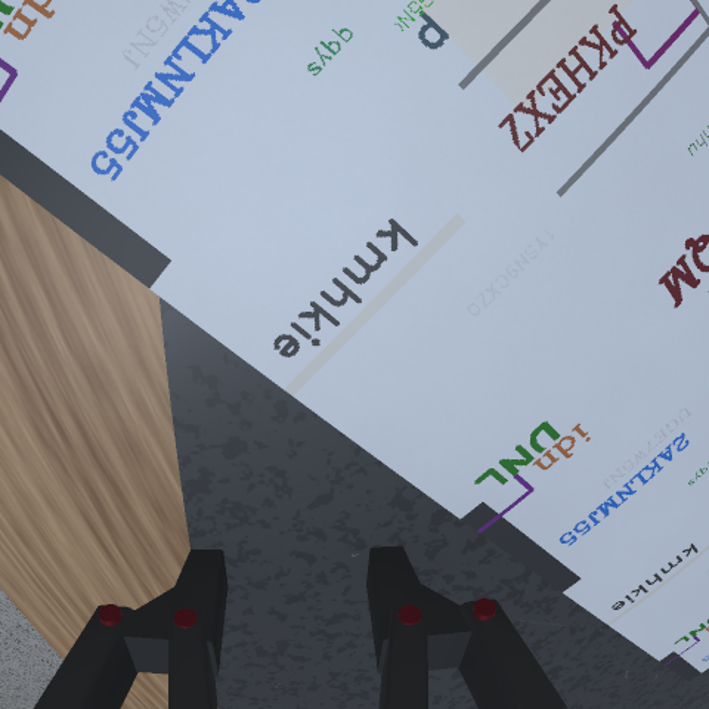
Q: TCP to the sheet of paper @ (517, 256), side/vertical/depth components, in cm?
A: right: 3.6 centimeters, then up: 7.3 centimeters, then back: 0.1 centimeters
